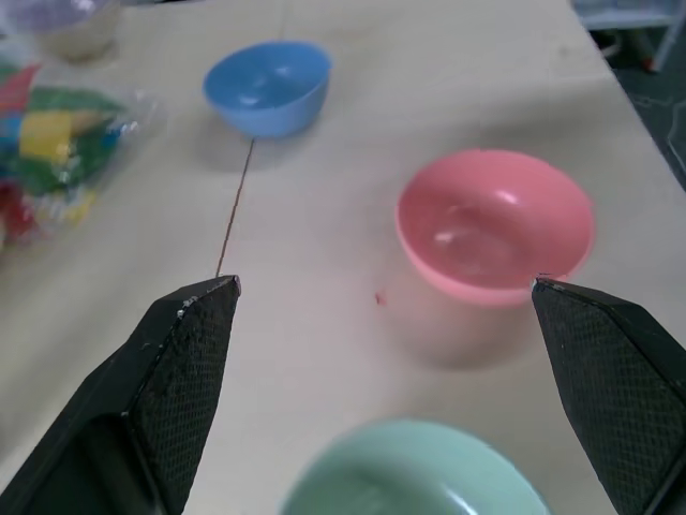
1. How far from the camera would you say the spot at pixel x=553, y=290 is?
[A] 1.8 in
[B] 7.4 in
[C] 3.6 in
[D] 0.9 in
C
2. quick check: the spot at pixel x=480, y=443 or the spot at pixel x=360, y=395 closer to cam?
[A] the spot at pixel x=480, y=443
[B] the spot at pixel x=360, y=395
A
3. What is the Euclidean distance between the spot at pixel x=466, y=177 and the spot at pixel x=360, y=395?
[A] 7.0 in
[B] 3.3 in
A
